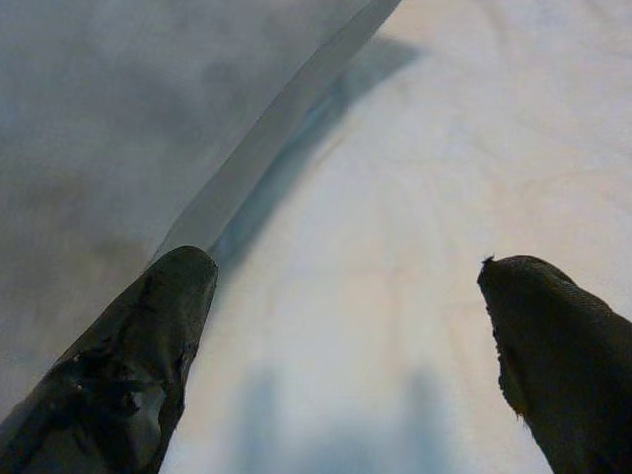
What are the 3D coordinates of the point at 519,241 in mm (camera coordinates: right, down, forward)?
(141, 3, 284)

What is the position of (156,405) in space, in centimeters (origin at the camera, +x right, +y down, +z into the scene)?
(-2.5, 2.7, 6.5)

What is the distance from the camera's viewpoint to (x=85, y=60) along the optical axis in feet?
0.490

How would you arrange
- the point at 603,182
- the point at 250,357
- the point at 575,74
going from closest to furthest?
the point at 250,357 → the point at 603,182 → the point at 575,74

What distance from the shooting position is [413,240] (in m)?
0.281

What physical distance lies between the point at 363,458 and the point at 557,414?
0.543ft

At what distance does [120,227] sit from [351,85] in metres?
0.258

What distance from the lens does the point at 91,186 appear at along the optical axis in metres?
0.153

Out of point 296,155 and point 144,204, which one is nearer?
point 144,204

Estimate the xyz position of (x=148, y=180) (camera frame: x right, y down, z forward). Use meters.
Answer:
(-0.070, -0.023, 0.168)

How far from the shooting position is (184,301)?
0.080 metres

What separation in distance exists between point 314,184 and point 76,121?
176 millimetres

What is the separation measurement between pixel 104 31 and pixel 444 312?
22.8cm

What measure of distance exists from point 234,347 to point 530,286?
0.623 feet

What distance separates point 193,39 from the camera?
17.4cm

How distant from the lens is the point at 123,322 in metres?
0.068

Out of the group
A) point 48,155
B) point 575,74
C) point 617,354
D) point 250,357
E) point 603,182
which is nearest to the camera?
point 617,354

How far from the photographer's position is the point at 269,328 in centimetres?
24.7

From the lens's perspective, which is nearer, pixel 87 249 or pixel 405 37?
pixel 87 249

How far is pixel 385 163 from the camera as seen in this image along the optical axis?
12.35 inches

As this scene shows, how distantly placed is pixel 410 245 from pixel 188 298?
21.6 centimetres

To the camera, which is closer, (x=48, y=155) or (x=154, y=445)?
(x=154, y=445)

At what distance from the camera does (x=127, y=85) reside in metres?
0.158
